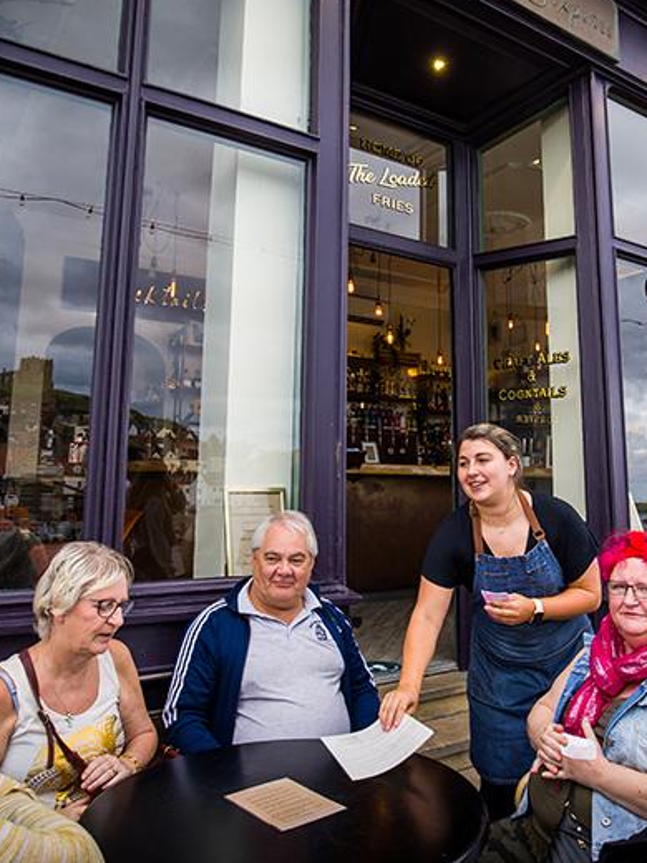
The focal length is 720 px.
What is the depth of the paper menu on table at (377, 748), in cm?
220.9
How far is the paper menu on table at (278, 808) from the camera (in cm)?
184.7
